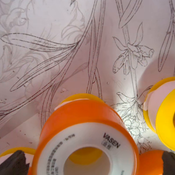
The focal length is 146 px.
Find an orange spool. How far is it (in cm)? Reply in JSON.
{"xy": [85, 129], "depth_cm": 8.5}
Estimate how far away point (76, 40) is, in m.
0.124
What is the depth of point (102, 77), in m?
0.132
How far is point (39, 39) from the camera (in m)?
0.120
